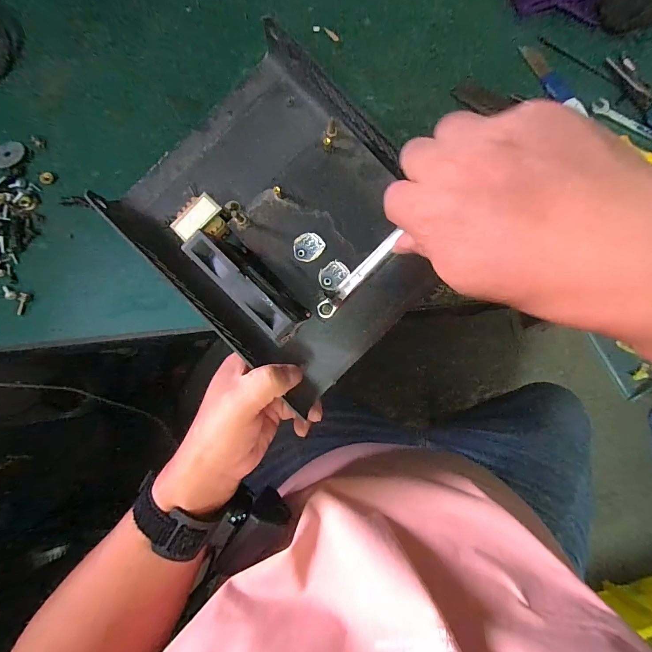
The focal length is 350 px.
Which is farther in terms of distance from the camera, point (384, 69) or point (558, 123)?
point (384, 69)

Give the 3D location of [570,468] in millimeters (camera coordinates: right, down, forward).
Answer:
(337, 194, 472)

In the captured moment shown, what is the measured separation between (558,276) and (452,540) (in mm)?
226

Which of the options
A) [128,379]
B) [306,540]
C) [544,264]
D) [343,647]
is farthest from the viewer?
[128,379]

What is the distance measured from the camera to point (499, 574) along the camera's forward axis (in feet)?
0.78

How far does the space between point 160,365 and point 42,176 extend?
2.186 feet

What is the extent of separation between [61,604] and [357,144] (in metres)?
0.38

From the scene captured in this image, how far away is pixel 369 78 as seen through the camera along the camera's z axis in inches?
12.91

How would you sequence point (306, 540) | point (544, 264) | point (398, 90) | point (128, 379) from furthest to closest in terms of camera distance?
point (128, 379) → point (398, 90) → point (306, 540) → point (544, 264)

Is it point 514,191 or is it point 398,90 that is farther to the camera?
point 398,90

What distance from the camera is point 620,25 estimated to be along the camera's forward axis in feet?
1.02

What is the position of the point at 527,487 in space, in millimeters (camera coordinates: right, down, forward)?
(263, 208, 450)

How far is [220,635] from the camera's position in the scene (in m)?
0.21

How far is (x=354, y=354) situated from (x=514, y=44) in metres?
0.35

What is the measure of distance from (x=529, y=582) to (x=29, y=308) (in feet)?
1.39

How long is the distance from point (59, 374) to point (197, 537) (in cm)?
77.3

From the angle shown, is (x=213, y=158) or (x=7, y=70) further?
(x=7, y=70)

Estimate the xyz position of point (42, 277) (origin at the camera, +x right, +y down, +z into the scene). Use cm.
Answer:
(-23.5, -4.1, 29.5)

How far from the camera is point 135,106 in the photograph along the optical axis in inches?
12.71

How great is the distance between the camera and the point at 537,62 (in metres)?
0.32

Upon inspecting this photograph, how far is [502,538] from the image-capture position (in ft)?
0.85

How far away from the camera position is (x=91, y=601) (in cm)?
24.8

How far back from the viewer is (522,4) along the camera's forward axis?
13.33 inches
